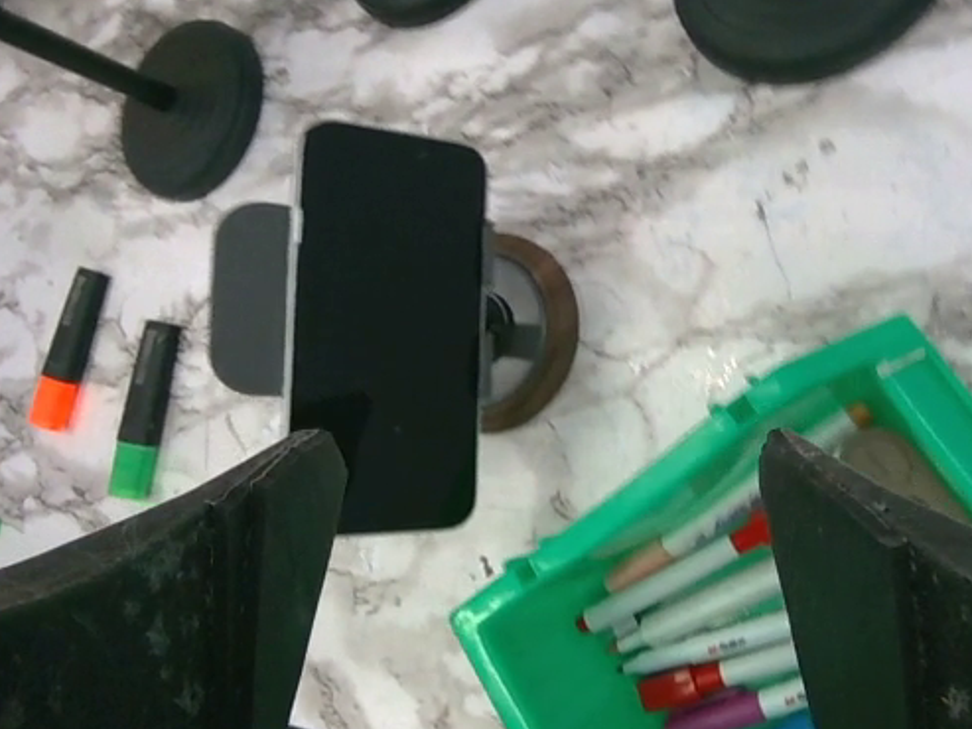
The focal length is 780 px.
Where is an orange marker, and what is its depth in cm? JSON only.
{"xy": [64, 369], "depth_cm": 48.7}
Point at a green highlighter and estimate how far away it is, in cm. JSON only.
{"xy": [142, 424], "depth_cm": 44.6}
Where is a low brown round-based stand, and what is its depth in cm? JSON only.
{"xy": [533, 306], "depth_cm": 34.5}
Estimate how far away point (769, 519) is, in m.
0.144
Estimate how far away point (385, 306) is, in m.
0.277
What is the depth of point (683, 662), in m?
0.296
